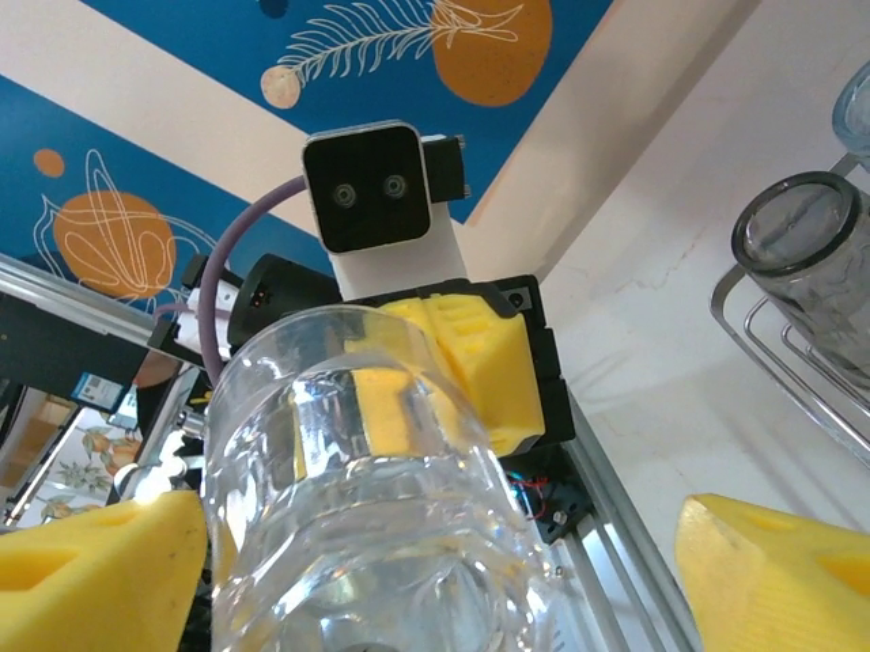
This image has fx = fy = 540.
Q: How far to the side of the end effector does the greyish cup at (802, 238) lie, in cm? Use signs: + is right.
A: 18.0
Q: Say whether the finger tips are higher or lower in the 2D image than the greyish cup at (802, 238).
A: lower
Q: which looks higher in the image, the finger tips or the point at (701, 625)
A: the finger tips
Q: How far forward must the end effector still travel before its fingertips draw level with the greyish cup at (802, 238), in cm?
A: 18.7
